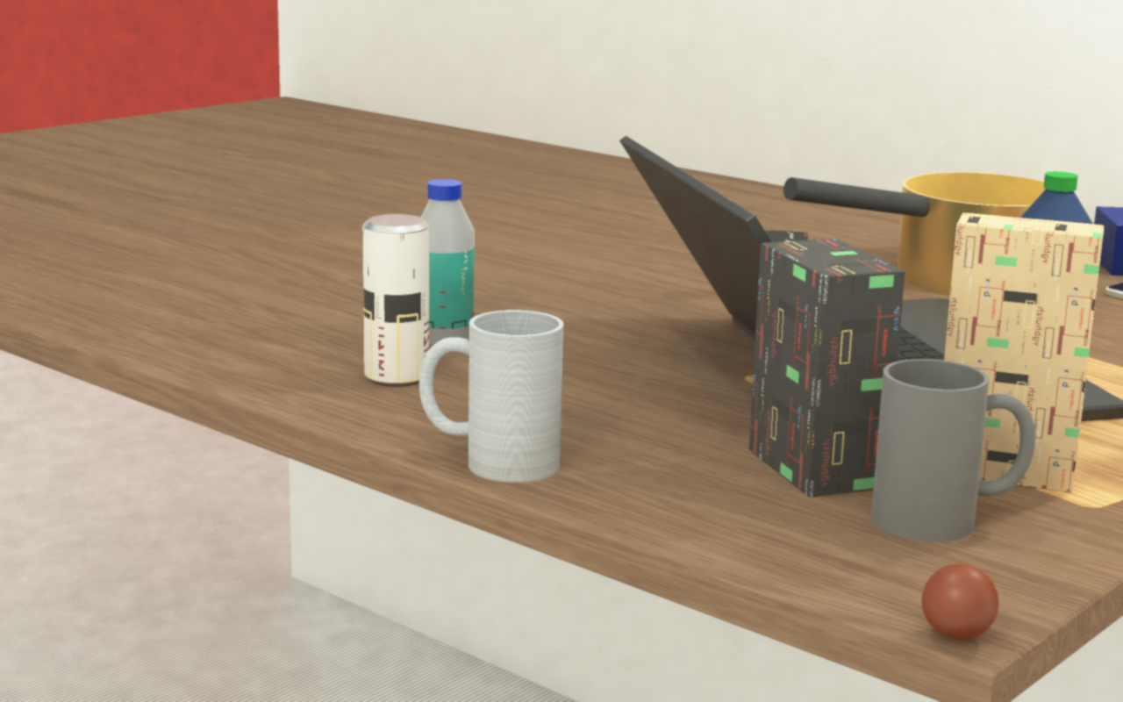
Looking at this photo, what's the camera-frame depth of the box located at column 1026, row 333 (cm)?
120cm
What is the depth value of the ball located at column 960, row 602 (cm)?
98cm
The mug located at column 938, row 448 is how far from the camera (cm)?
112cm
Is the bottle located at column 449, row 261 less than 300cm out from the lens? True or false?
true
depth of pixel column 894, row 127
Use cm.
212cm
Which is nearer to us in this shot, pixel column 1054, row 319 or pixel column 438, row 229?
pixel column 1054, row 319
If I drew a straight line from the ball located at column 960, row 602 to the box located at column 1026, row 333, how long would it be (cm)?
29cm
